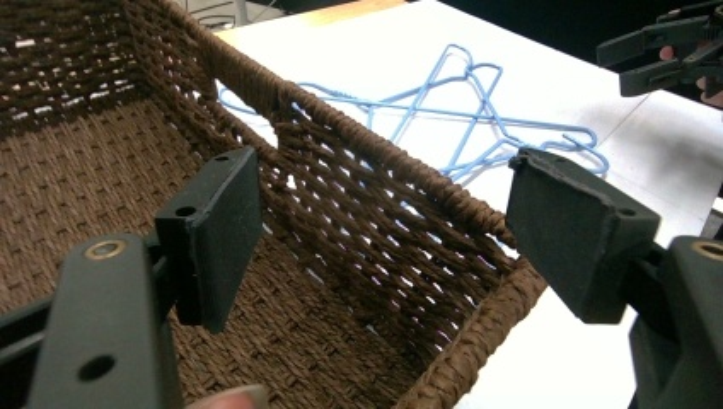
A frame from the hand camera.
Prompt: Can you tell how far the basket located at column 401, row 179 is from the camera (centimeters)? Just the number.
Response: 15.2

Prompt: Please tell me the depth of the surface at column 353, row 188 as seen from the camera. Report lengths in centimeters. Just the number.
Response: 17.8

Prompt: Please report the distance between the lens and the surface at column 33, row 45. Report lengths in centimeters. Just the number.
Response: 28.5

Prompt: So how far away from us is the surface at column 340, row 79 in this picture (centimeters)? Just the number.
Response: 42.8

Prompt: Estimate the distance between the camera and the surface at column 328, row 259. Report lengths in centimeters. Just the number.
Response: 22.3

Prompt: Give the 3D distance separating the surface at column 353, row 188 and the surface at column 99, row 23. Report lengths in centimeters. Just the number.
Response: 28.8

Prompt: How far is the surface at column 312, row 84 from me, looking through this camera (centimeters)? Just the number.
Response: 40.9

